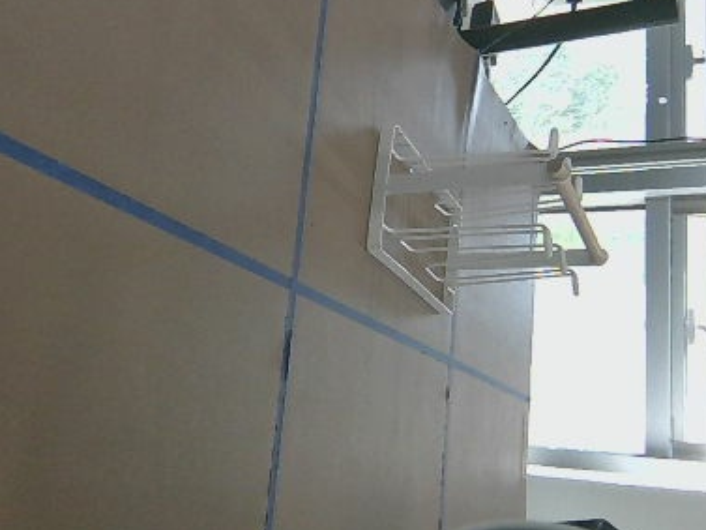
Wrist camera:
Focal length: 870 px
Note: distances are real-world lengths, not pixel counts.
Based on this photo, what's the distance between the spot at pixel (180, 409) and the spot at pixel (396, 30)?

51.2 cm

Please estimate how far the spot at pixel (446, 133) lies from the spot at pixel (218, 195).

50.8 cm

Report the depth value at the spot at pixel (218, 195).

59.3 cm

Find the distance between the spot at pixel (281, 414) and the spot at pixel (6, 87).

34.7 cm

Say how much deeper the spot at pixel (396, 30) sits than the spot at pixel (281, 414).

23.3 cm

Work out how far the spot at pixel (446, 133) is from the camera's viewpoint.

104.7 cm

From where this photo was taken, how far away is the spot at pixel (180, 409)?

54.8 cm

